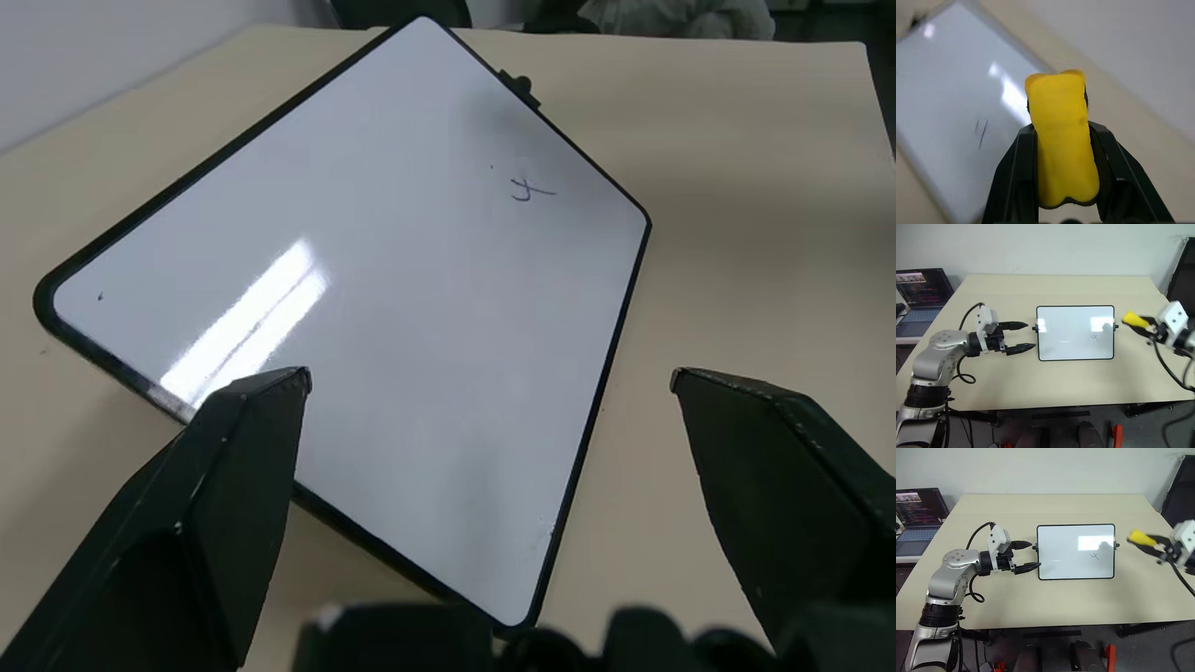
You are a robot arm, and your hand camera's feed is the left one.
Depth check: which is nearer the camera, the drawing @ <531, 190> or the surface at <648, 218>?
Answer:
the drawing @ <531, 190>
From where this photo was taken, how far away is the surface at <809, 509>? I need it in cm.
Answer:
6.7 cm
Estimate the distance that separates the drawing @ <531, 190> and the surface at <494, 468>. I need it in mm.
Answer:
163 mm
